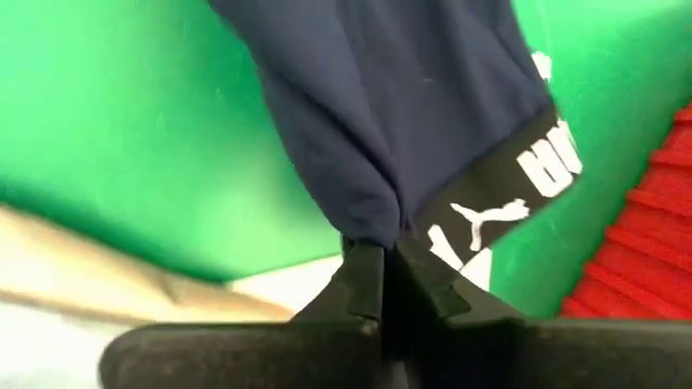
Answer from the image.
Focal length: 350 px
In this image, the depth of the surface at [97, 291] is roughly 14 cm.
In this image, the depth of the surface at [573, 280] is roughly 28 cm.
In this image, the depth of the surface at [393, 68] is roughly 16 cm.
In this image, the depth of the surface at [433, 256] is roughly 9 cm.
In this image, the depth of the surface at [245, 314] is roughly 17 cm.
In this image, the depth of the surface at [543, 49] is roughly 20 cm.
